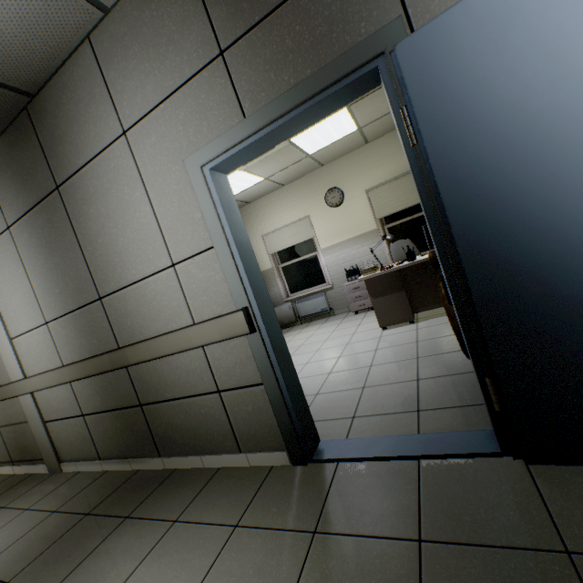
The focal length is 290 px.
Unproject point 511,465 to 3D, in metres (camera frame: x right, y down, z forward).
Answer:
(1.09, 0.86, 1.45)

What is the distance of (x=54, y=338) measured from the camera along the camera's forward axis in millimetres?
2922

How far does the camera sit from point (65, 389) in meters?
3.02

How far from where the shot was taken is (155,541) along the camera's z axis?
1.76 m

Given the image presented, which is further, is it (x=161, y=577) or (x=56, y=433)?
(x=56, y=433)

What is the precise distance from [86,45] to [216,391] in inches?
105

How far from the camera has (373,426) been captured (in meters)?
2.14

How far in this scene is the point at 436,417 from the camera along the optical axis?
6.56ft

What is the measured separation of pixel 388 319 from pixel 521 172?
3336 mm

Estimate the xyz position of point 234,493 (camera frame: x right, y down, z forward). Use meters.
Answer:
(-0.38, 1.35, 1.95)

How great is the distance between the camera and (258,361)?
1970mm

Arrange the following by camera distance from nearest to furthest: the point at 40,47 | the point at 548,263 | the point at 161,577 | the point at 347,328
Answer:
the point at 548,263 < the point at 161,577 < the point at 40,47 < the point at 347,328

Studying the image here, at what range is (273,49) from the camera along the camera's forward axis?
1.59m

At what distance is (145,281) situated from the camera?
2285mm

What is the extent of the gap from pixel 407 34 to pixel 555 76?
65 centimetres

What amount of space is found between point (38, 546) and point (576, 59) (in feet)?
13.3

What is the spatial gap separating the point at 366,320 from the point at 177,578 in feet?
14.9

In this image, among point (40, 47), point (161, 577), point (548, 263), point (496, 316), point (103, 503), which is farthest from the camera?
point (103, 503)

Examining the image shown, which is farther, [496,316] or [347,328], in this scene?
[347,328]

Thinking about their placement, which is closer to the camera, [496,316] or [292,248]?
[496,316]

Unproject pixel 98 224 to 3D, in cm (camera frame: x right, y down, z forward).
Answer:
(-157, -54, 237)

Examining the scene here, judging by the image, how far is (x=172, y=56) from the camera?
1833mm

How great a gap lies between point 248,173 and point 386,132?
2867 mm
